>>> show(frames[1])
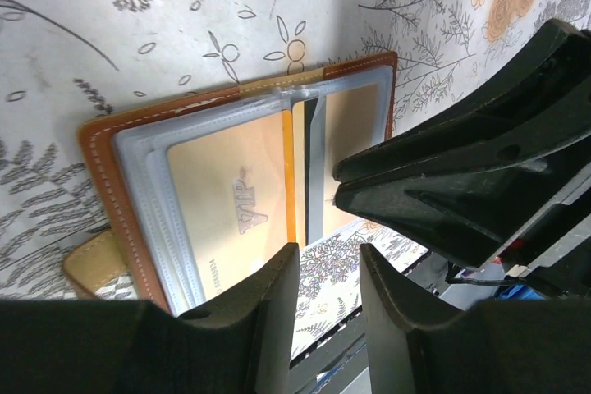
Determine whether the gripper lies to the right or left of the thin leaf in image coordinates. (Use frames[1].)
right
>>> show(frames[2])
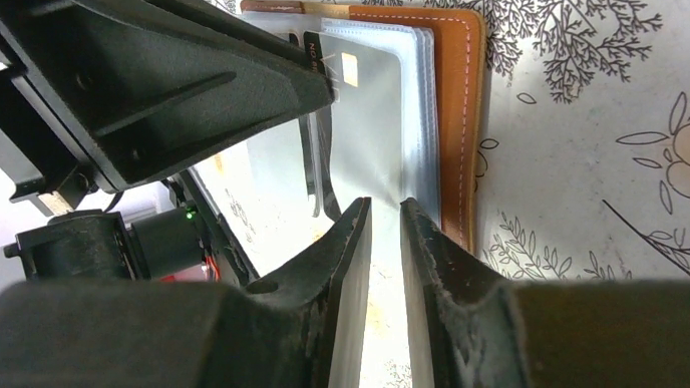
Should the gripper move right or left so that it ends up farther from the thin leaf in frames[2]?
left
